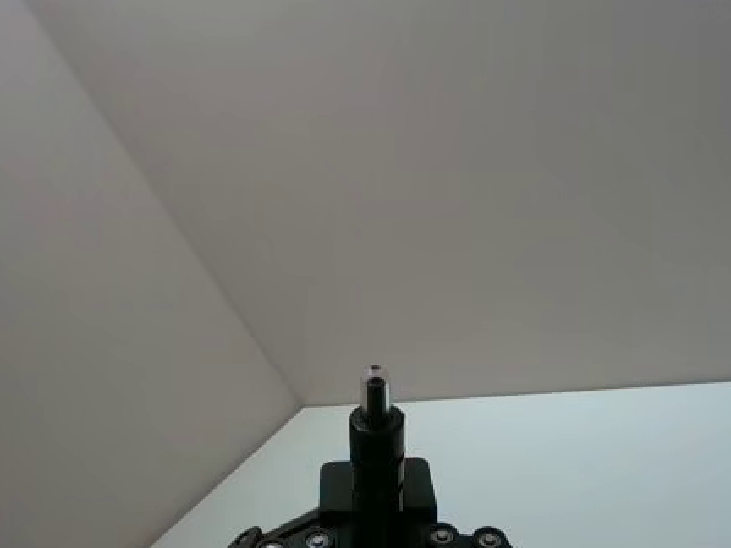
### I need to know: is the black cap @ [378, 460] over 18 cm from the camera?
no

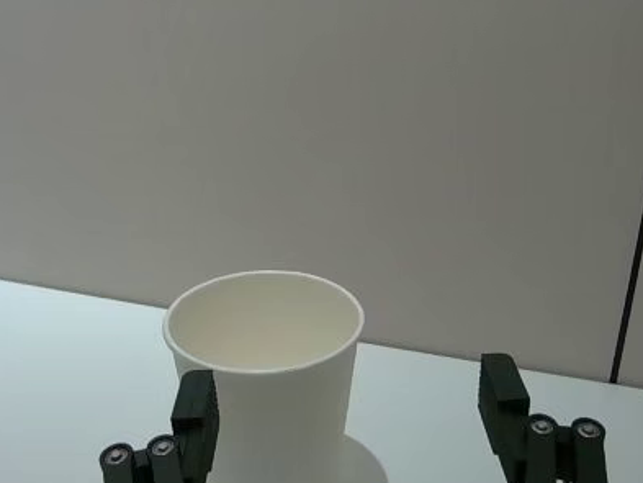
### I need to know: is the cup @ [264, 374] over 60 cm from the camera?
no

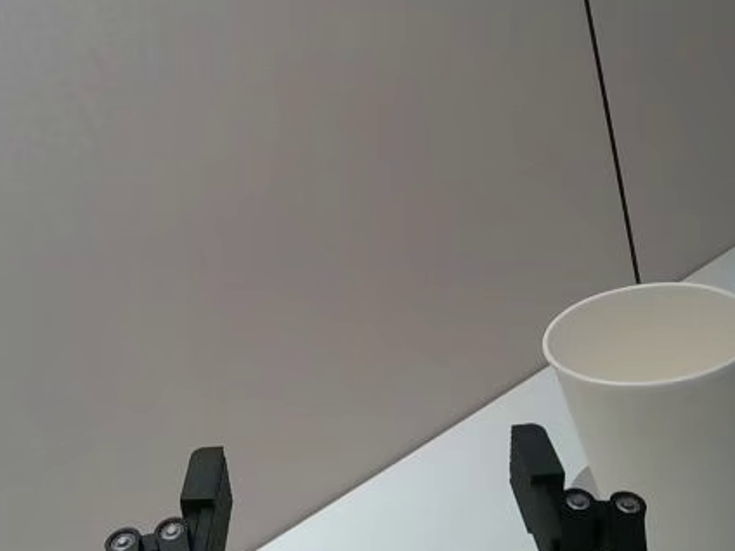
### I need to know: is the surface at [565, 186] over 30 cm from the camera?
yes

